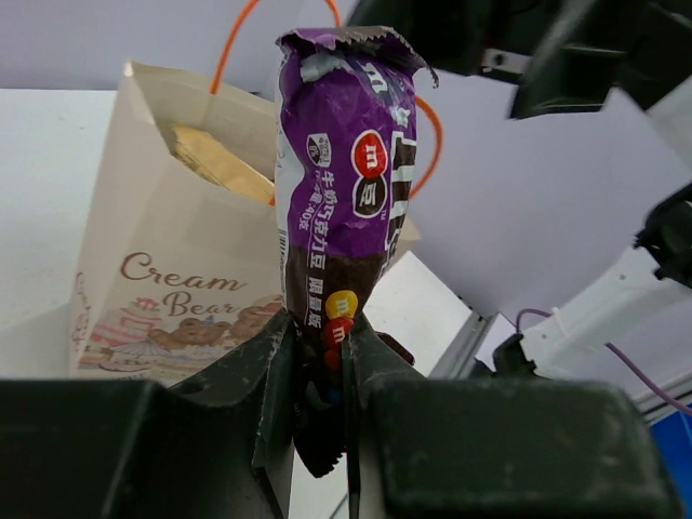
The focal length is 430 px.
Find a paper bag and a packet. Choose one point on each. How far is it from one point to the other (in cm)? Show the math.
Paper bag: at (176, 281), depth: about 29.6 cm
Packet: at (344, 92), depth: about 9.3 cm
Gap in the image plane: about 12.5 cm
Depth gap = 29.6 - 9.3 = 20.3 cm
Distance = sqrt(gap in the image plane^2 + depth gap^2) = sqrt(12.5^2 + 20.3^2) = 23.8 cm
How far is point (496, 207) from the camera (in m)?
0.821
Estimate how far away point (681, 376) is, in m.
0.741
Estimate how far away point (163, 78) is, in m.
0.316
